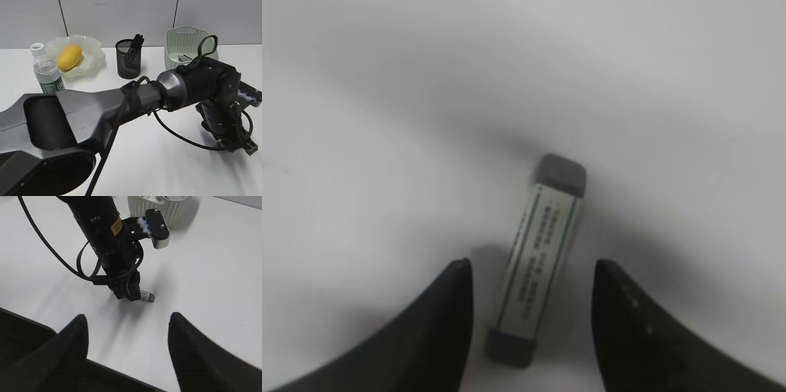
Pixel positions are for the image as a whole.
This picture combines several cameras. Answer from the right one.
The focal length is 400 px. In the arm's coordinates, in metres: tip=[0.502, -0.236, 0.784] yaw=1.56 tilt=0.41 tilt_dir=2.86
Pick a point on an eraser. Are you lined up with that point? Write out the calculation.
Eraser: at (539, 259)
Where the gripper would land: (530, 285)
Gap right in the picture ≈ 0.002 m
Gap up in the picture ≈ 0.007 m
Picture right, in the arm's axes = (cos(yaw), sin(yaw)) = (cos(1.56), sin(1.56)) = (0.011, 1.000)
Picture up, in the arm's axes = (-sin(yaw), cos(yaw)) = (-1.000, 0.011)
Move = gap right * picture right + gap up * picture up = 0.002 * (0.011, 1.000) + 0.007 * (-1.000, 0.011) = (-0.007, 0.002) m
New position = tip + move = (0.502, -0.236) + (-0.007, 0.002) = (0.495, -0.234) m
Length of the move = sqrt((-0.007)^2 + 0.002^2) = 0.007 m
Lined up (within 0.02 m)? 0.007 < 0.02, so yes
